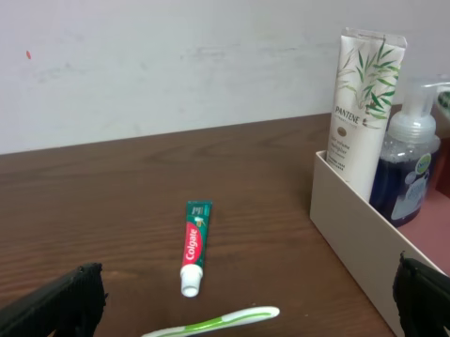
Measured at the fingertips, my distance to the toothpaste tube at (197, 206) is 29.7 cm.
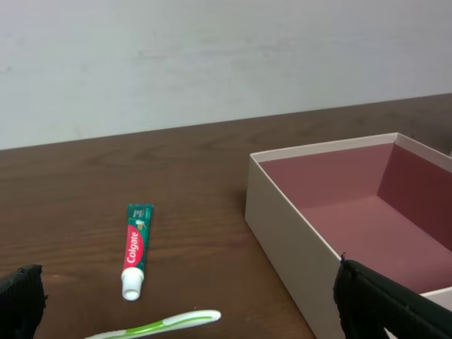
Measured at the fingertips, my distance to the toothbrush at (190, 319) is 18.8 cm.
